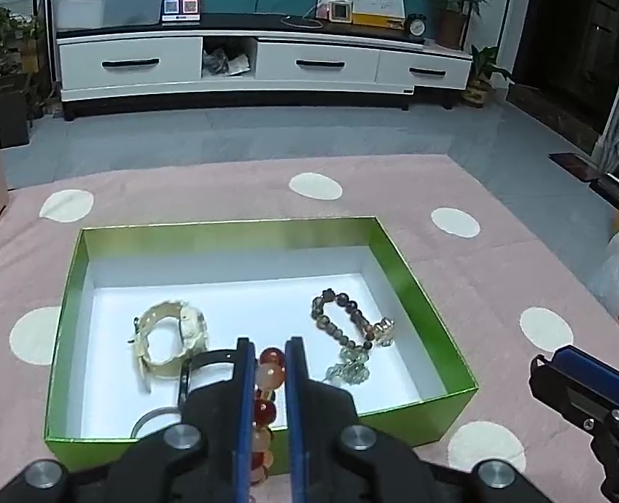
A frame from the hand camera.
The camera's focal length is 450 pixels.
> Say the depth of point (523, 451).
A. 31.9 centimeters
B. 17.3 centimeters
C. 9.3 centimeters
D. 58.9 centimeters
A. 31.9 centimeters
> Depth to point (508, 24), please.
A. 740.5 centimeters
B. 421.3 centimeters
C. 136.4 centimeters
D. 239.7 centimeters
D. 239.7 centimeters
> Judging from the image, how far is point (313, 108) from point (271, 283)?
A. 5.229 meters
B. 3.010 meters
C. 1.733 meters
C. 1.733 meters
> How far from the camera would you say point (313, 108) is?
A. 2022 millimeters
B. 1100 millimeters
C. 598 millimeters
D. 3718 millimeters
A. 2022 millimeters
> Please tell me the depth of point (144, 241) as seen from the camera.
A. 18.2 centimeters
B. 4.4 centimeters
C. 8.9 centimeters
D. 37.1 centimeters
D. 37.1 centimeters
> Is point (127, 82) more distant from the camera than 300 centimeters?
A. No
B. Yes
A. No
